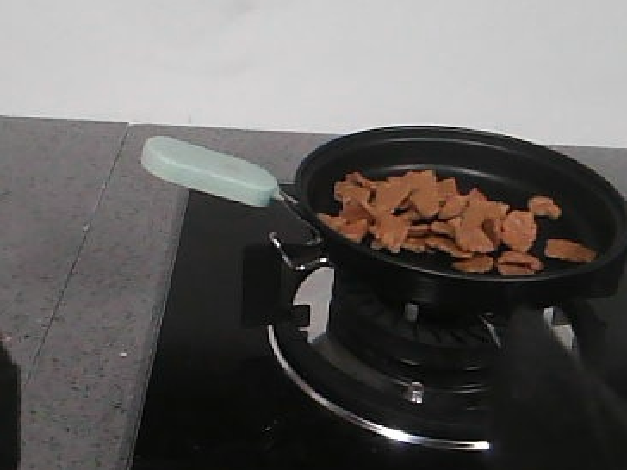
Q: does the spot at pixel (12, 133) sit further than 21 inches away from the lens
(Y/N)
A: Y
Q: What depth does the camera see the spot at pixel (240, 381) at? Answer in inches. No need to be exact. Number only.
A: 17
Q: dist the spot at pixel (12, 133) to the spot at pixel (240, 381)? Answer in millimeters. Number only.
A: 346
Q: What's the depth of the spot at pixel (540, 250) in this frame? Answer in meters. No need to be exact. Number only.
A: 0.44
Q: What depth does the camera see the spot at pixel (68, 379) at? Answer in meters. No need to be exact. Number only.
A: 0.42
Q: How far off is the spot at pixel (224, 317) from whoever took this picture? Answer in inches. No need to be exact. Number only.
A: 18
